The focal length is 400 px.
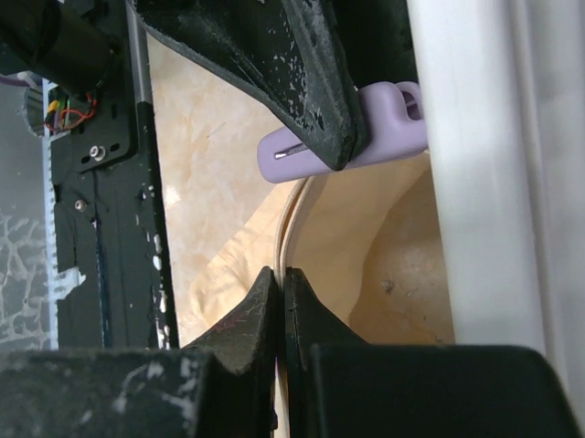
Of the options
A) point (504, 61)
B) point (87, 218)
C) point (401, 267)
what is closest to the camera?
point (504, 61)

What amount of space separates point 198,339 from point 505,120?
7.1 cm

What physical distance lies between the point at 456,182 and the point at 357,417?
0.045m

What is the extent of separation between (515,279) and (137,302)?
0.308 meters

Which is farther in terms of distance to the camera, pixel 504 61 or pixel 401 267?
pixel 401 267

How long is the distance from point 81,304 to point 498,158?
35.9 cm

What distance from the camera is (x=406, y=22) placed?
0.266 feet

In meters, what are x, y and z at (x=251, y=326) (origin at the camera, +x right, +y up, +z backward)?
(-0.009, -0.024, -0.090)

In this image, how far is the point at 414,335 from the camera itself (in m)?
0.237

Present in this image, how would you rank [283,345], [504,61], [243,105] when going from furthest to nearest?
[243,105], [283,345], [504,61]

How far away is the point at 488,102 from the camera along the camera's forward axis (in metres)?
0.060

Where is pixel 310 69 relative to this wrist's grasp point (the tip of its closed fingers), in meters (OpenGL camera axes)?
(0.006, 0.049, 0.077)

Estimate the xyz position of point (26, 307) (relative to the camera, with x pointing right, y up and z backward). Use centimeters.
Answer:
(-24.6, -8.2, -36.4)

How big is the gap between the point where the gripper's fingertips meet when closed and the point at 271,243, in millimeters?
131

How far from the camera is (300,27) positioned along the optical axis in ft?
0.229

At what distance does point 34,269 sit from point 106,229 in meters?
0.091

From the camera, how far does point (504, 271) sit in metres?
0.066

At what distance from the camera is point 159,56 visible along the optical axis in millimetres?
355

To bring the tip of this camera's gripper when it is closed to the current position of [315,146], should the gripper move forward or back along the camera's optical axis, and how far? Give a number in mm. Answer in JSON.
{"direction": "back", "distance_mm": 67}

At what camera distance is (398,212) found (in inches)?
9.90

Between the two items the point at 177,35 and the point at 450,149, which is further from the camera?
the point at 177,35

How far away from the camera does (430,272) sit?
23.9cm

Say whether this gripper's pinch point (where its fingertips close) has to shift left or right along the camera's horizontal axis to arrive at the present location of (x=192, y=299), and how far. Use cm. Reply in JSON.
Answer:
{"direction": "left", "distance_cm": 6.9}

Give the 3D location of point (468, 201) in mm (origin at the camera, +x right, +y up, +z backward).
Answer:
(28, 3, -63)

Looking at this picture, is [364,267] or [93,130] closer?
[364,267]

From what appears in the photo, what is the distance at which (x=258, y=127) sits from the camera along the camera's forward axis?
0.303 metres

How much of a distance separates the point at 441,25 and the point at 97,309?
0.345m
